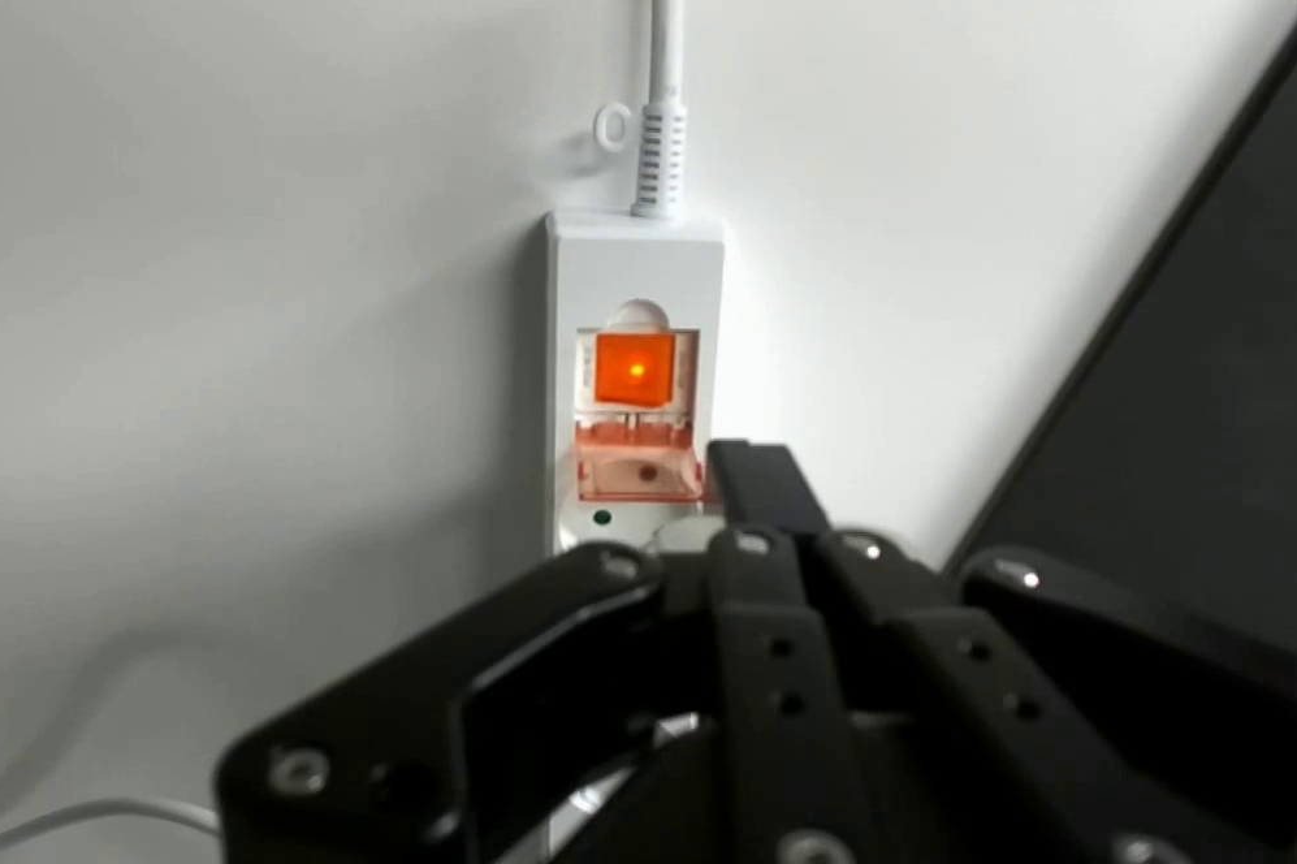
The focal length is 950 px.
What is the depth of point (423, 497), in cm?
31.6
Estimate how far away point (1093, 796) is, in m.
0.076
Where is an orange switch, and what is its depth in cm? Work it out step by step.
Position in the image: (631, 354)
Edge pixels: (596, 368), (672, 371)
Size in the image = √((672 − 596)² + (371 − 368)²) = 76 px
Physical size ≈ 2.2 cm
Distance = focal length × physical size ÷ size in the image = 950 × 2.2 ÷ 76 = 27.5 cm
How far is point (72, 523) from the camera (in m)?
0.318
